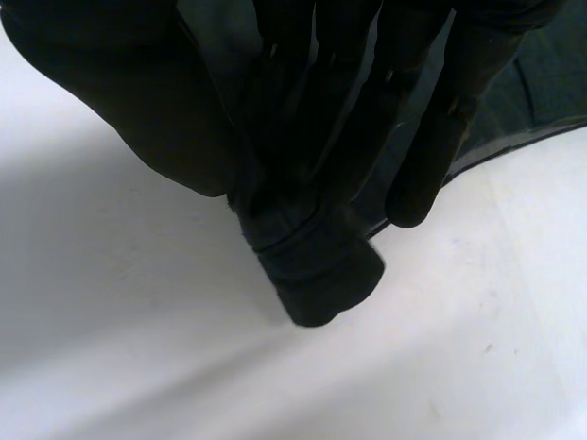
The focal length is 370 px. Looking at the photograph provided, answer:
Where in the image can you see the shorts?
[314, 265]

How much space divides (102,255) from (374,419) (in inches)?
6.12

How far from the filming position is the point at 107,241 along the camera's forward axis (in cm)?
16.1

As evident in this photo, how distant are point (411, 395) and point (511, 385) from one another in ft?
0.262

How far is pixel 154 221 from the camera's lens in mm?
171

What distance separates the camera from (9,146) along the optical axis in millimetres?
154

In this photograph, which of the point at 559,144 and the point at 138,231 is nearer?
the point at 138,231

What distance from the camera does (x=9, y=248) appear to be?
0.494 feet

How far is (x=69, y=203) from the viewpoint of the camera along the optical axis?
15.9cm

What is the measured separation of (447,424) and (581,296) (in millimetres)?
156

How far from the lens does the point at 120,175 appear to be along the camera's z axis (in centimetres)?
16.9

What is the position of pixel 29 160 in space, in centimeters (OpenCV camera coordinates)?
(-11.2, -2.5, 15.6)

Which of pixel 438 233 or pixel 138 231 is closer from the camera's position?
pixel 138 231

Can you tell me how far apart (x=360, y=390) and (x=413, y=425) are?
0.130ft

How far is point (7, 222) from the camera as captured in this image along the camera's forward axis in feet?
0.497

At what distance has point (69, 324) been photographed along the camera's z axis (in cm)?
15.5

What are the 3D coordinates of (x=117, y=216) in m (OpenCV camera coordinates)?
(-0.078, -0.001, 0.164)
